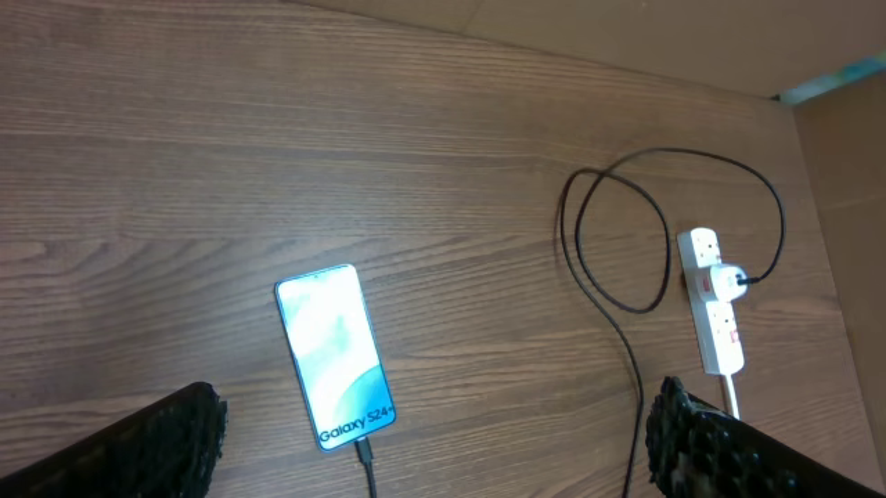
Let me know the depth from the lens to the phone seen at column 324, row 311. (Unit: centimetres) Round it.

roughly 42 centimetres

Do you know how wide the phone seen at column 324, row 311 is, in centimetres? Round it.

roughly 7 centimetres

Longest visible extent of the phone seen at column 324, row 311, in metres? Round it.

roughly 0.16 metres

